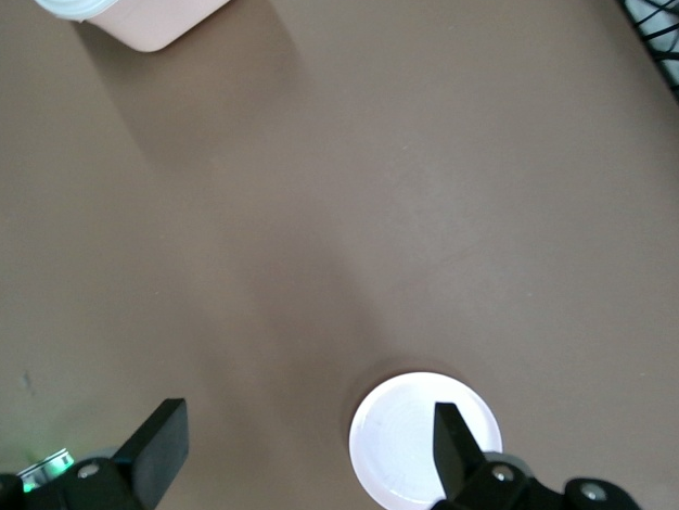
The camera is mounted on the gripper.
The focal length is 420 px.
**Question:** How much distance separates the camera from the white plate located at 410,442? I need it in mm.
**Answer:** 529mm

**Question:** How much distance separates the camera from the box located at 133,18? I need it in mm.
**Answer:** 493mm

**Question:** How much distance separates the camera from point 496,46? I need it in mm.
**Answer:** 524mm

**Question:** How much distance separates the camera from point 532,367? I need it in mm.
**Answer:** 513mm

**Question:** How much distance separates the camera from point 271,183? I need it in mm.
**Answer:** 563mm

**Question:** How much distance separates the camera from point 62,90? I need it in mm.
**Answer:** 610mm

